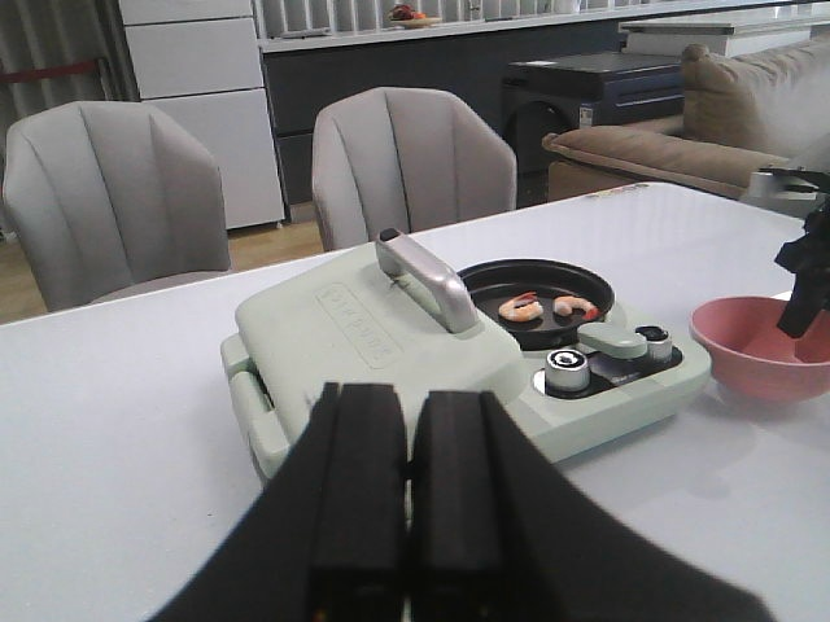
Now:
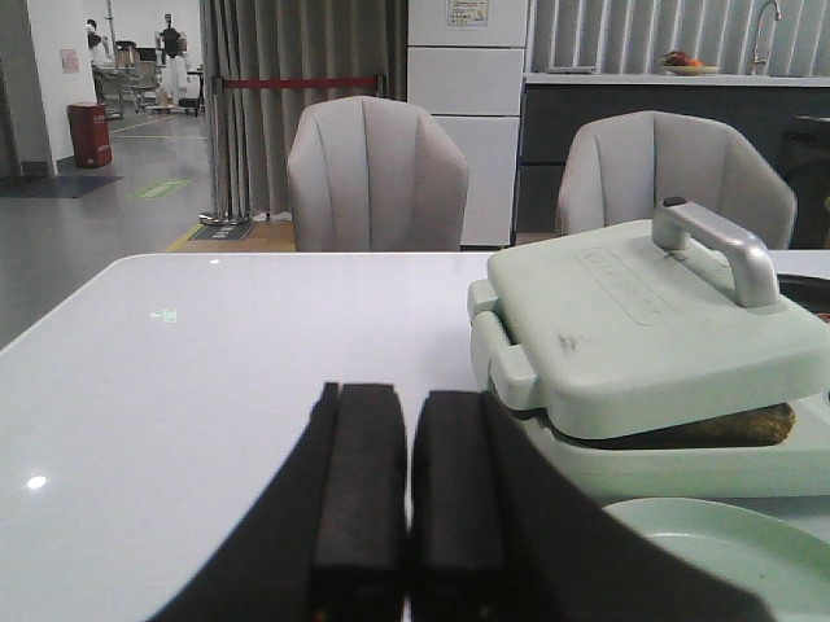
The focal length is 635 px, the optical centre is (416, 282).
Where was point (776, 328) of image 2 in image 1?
[478, 350]
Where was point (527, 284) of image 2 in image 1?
[273, 338]
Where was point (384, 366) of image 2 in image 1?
[151, 435]
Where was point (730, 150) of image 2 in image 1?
[456, 120]
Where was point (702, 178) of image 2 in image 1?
[437, 146]
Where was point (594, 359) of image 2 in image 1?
hidden
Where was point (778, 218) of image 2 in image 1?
[504, 172]
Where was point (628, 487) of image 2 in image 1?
hidden
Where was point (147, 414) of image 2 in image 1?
out of view
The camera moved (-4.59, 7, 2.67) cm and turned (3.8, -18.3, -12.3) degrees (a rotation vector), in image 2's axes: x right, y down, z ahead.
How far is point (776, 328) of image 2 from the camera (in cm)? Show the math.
Same point in image 1: (478, 350)
Lens distortion: small
With the camera's turn undone = (478, 350) rotated by (-3.8, 18.3, 12.3) degrees = (674, 437)
Shift in y = 437 − 328 = 109 px
Pixels from centre = 437 − 282 = 155 px
Depth = (focal length × move down − pixels from centre × move ahead) / shift = (635 × 7 − 155 × 2.67) / 109 = (4445 − 413.85) / 109 = 4031.15 / 109 = 37.0 cm
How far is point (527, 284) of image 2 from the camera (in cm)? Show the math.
Same point in image 1: (273, 338)
Lens distortion: small
With the camera's turn undone = (273, 338) rotated by (-3.8, 18.3, 12.3) degrees = (464, 369)
Shift in y = 369 − 284 = 85 px
Pixels from centre = 369 − 282 = 87 px
Depth = (focal length × move down − pixels from centre × move ahead) / shift = (635 × 7 − 87 × 2.67) / 85 = (4445 − 232.29) / 85 = 4212.71 / 85 = 49.6 cm
